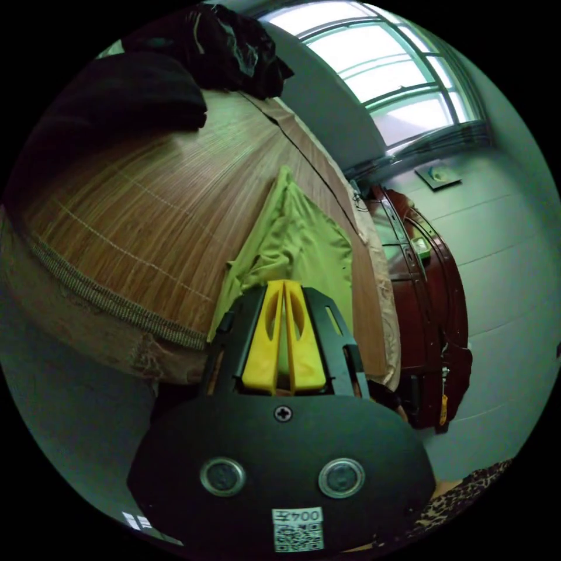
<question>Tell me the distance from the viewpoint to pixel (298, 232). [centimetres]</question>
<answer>34.5</answer>
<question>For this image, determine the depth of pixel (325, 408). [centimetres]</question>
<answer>4.7</answer>
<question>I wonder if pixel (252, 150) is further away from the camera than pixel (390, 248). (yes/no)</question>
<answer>no</answer>
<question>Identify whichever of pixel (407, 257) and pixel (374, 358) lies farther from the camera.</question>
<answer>pixel (407, 257)</answer>
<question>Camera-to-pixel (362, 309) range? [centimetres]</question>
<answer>62.6</answer>
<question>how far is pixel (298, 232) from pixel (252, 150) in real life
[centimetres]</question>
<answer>25.9</answer>
